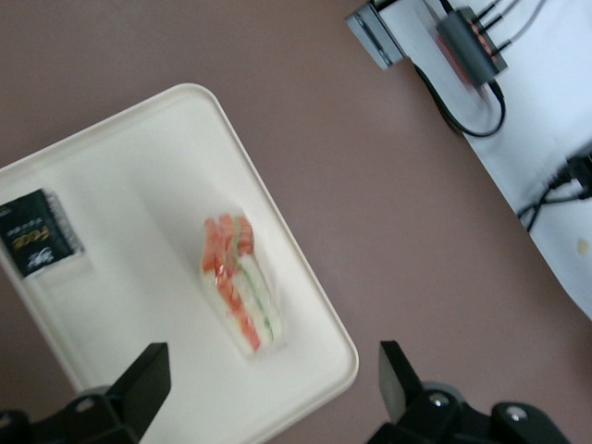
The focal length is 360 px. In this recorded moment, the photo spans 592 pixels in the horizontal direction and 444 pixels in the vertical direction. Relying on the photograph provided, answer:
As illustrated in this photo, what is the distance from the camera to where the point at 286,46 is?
1.363 feet

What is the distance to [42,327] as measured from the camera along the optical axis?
359mm

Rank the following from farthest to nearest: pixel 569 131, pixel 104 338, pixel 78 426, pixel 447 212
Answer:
pixel 569 131, pixel 447 212, pixel 104 338, pixel 78 426

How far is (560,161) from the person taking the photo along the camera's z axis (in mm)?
464

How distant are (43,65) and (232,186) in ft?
0.77

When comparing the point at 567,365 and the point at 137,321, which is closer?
the point at 137,321

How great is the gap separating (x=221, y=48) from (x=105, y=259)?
265 mm

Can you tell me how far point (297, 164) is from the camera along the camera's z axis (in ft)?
1.34

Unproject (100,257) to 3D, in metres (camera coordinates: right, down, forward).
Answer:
(-0.209, 0.037, 0.371)

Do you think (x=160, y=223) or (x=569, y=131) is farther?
(x=569, y=131)

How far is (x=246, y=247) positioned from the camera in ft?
1.21

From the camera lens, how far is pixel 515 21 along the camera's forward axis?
460 millimetres

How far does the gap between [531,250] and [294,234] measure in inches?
11.93

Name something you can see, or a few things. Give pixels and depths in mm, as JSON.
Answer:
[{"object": "cream tray", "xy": [139, 212], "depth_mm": 380}, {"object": "small black packet", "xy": [37, 233], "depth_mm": 344}, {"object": "wrapped sandwich", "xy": [240, 281], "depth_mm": 360}]

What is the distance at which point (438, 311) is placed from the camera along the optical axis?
0.43m

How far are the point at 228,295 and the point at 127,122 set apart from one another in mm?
217

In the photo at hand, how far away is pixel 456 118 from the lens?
45.0 cm

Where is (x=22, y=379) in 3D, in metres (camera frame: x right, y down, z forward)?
(-0.279, 0.158, 0.355)
